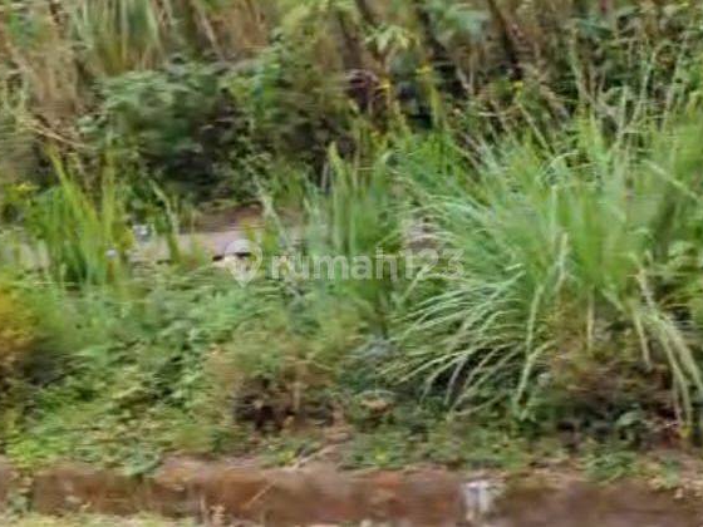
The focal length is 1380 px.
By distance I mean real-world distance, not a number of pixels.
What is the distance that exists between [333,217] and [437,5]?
1.76m

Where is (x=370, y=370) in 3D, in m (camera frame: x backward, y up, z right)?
(-5.11, -0.40, 0.07)

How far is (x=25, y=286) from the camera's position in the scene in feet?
18.4

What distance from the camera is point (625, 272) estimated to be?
4.71 m

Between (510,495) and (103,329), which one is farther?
(103,329)

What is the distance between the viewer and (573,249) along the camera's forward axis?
4.79 metres

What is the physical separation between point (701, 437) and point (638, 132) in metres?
1.27

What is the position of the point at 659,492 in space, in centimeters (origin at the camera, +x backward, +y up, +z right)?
(-454, -75, 101)

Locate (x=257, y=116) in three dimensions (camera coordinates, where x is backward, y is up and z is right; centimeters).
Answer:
(-709, 76, -48)

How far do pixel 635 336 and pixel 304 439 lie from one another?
1271mm

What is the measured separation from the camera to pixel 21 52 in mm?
7502

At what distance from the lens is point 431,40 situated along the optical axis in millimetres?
7073

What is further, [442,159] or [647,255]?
[442,159]

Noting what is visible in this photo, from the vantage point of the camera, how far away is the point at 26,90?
737 centimetres

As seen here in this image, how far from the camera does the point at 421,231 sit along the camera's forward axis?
17.8 ft

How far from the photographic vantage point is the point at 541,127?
6505 mm

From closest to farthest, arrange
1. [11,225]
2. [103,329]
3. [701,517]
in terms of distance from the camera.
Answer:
[701,517]
[103,329]
[11,225]

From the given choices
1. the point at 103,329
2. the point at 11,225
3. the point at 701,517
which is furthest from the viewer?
the point at 11,225

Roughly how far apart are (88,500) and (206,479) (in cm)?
49

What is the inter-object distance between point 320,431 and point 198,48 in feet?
10.5

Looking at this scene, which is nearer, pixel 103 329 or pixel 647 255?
pixel 647 255

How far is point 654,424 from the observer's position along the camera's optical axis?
15.3 ft

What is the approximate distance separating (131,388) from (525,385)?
5.21 ft
